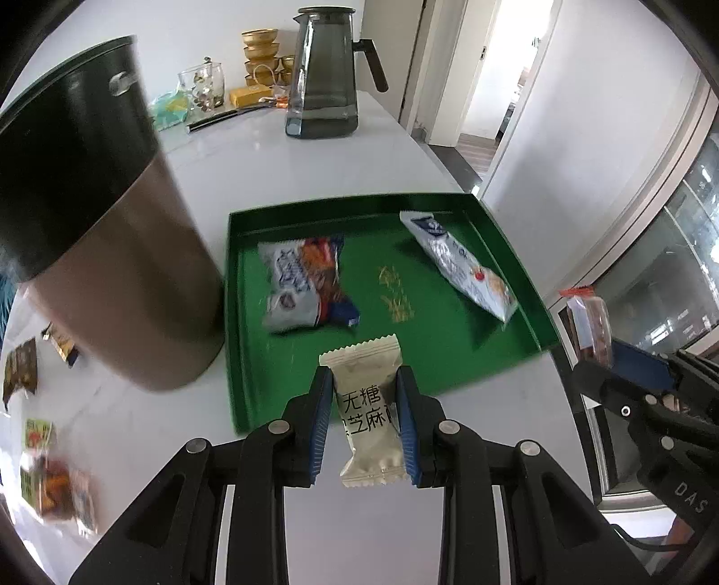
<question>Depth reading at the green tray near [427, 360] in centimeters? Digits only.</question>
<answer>23.5</answer>
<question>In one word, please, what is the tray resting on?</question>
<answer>Table</answer>
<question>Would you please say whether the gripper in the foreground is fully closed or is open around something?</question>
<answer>The gripper is partly open, with its fingers around a small packet.</answer>
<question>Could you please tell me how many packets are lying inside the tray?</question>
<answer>There are two packets lying inside the tray.</answer>
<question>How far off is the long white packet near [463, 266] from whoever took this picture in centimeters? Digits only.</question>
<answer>26.3</answer>
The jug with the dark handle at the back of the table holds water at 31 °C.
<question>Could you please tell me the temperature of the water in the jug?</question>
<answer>31 °C</answer>
